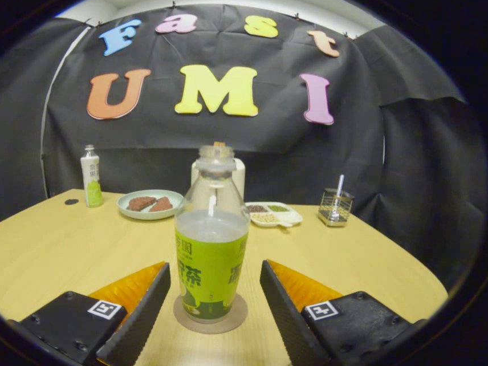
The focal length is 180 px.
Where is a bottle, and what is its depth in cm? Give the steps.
Location: (212, 215)
Edge pixels: (175, 234), (247, 234)
Apparent size = 247 − 175 = 72 px
True size ≈ 5.3 cm
Depth = focal length × true size ÷ apparent size = 180 × 5.3 ÷ 72 = 13.2 cm
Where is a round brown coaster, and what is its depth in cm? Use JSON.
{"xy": [232, 319], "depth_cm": 16.4}
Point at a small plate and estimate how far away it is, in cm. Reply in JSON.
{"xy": [143, 215], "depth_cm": 41.0}
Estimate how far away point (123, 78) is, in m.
0.55
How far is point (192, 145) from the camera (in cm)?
64.8
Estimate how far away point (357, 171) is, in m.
0.70
